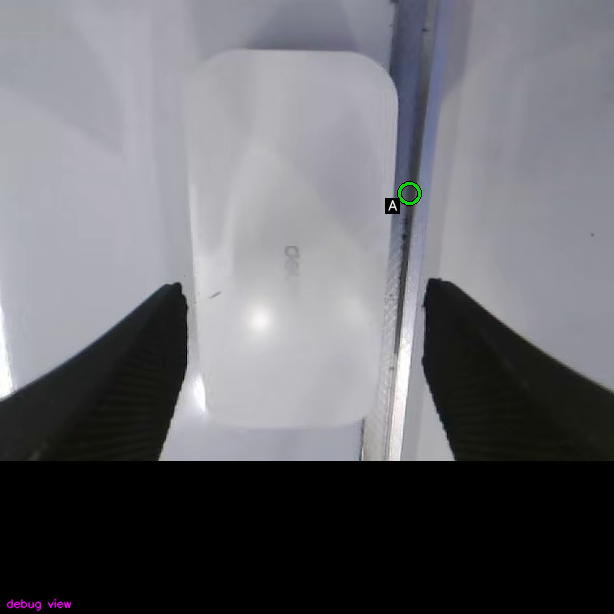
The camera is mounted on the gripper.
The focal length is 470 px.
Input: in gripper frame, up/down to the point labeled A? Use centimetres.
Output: Up: 0.3 centimeters
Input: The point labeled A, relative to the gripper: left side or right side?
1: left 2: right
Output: 2: right
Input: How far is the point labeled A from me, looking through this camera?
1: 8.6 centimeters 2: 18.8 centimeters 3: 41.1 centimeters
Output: 2: 18.8 centimeters
